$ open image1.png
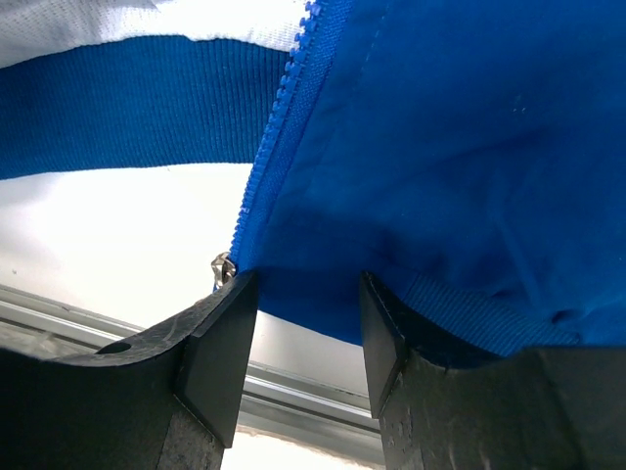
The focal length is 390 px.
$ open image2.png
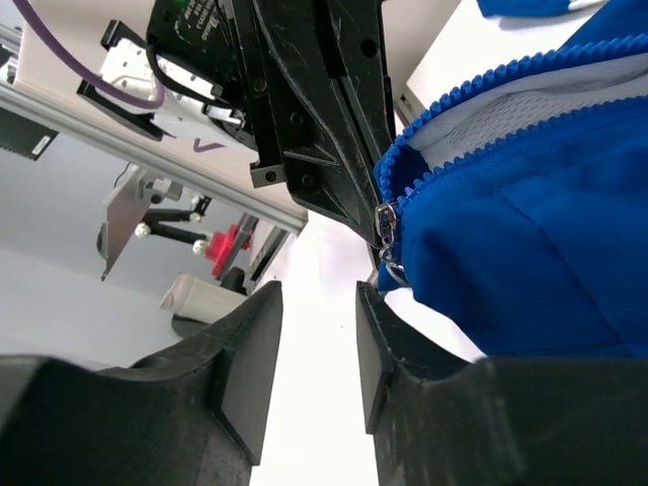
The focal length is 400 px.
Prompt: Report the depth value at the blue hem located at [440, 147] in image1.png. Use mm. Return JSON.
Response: {"value_mm": 116}

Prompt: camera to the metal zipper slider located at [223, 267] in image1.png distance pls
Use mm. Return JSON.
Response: {"value_mm": 150}

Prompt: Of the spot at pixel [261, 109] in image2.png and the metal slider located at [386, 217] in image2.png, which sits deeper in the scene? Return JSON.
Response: {"value": "spot at pixel [261, 109] in image2.png"}

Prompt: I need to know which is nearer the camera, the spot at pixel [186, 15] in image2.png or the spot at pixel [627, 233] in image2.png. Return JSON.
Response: {"value": "spot at pixel [627, 233] in image2.png"}

